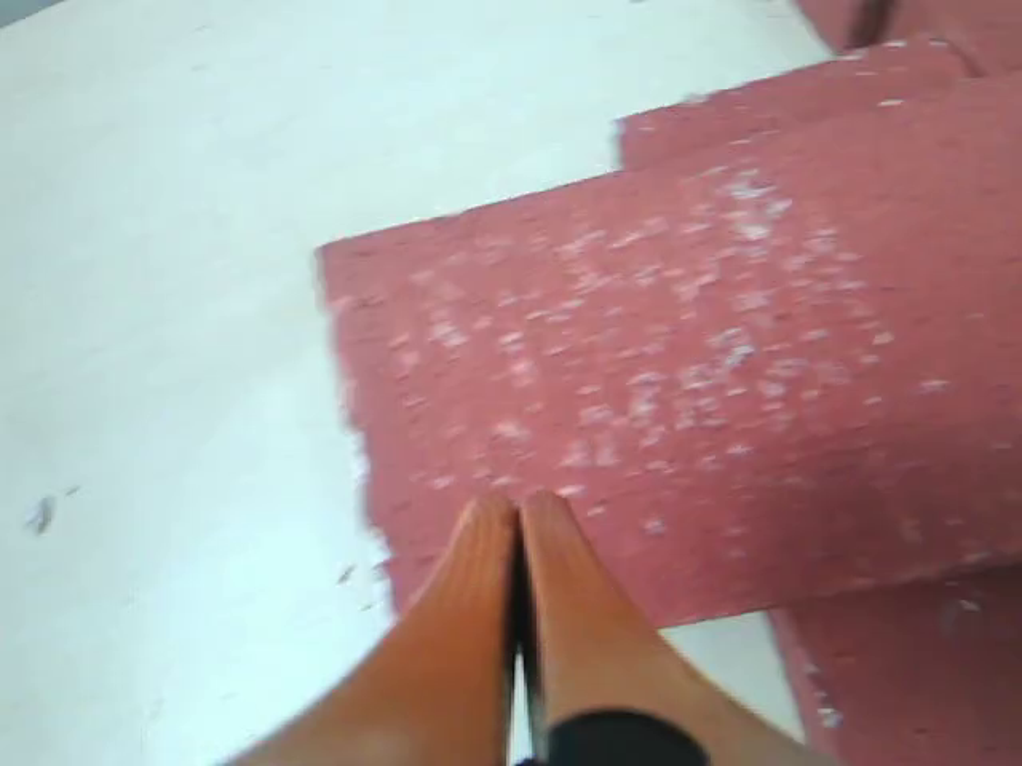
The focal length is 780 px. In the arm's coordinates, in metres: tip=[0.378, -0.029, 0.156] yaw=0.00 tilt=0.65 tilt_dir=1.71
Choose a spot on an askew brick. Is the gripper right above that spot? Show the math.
Askew brick: at (906, 674)
Spot straight below the gripper: (562, 570)
Error right in the picture ≈ 0.094 m
Error up in the picture ≈ -0.027 m
Picture right, in the arm's axes = (cos(yaw), sin(yaw)) = (cos(0.00), sin(0.00)) = (1.000, 0.000)
Picture up, in the arm's axes = (-sin(yaw), cos(yaw)) = (0.000, 1.000)
Move = error right * picture right + error up * picture up = 0.094 * (1.000, 0.000) + (-0.027) * (0.000, 1.000) = (0.094, -0.027) m
New position = tip + move = (0.378, -0.029) + (0.094, -0.027) = (0.472, -0.056) m
Length of the move = sqrt(0.094^2 + (-0.027)^2) = 0.098 m
Lined up (within 0.02 m)? 0.098 >= 0.02, so no
